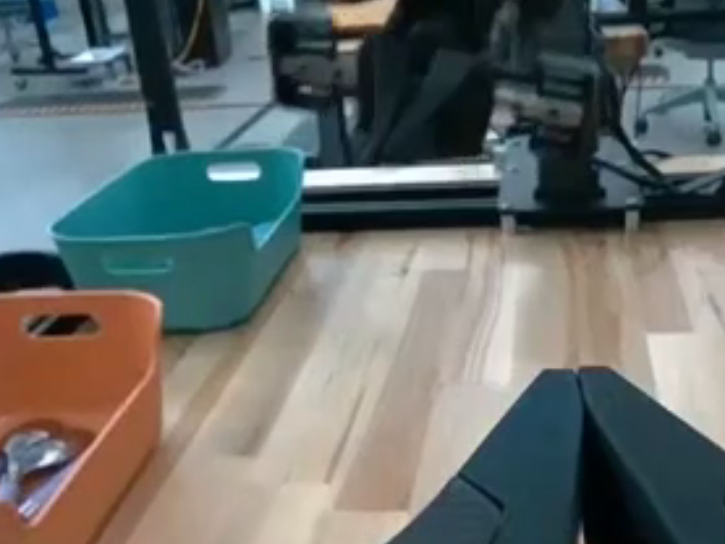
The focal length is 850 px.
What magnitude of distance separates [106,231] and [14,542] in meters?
0.37

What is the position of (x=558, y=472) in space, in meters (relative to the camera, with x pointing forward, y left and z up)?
(0.072, -0.017, -0.017)

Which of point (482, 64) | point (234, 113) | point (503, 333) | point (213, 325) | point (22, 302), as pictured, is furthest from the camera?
point (234, 113)

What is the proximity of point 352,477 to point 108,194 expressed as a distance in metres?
0.36

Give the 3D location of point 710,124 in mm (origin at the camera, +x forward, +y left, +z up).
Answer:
(3324, -1437, 615)

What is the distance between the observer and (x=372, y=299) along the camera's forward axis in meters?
0.64

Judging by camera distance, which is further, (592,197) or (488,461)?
(592,197)

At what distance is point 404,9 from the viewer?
46.4 centimetres

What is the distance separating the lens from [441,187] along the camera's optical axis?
0.80 m

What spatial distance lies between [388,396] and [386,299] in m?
0.13

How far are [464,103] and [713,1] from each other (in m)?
1.75

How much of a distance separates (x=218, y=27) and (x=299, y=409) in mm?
4999

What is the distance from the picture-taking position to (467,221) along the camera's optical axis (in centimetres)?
75.6

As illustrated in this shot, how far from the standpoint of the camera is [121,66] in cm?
566.9

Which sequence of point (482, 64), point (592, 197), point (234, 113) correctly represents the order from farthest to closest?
point (234, 113)
point (592, 197)
point (482, 64)

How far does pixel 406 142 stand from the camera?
43.8 cm

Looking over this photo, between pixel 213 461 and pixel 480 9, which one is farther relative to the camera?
pixel 213 461

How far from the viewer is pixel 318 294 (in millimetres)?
665

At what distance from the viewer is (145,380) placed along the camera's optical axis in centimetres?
47.2

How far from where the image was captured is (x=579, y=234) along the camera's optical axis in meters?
0.70

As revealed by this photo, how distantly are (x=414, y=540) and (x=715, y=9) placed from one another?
2137 mm

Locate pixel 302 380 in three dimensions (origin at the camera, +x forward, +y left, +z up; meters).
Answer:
(0.547, 0.035, -0.068)

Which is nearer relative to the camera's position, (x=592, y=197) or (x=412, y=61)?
(x=412, y=61)
